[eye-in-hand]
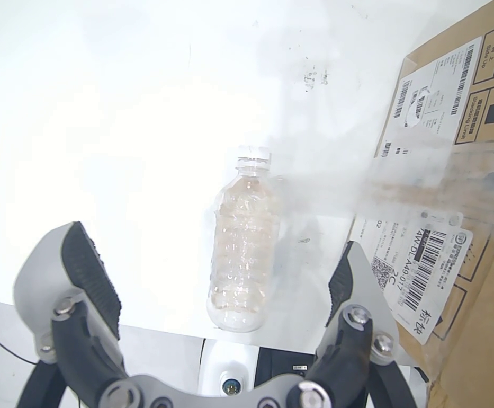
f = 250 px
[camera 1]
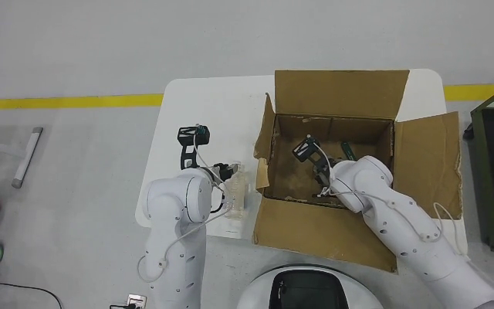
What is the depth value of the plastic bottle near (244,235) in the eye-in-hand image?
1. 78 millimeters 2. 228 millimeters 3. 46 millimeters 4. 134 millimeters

2.

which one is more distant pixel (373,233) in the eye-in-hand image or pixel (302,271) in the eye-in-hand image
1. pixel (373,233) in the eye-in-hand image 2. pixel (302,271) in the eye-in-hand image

2.

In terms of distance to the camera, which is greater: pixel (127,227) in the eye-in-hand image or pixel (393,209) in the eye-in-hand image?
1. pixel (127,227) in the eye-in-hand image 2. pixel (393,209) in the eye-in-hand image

1.

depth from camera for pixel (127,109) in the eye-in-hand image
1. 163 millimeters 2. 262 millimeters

2.

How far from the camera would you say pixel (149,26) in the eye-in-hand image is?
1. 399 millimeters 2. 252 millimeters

2.

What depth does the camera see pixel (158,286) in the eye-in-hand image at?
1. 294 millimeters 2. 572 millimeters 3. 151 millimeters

1.

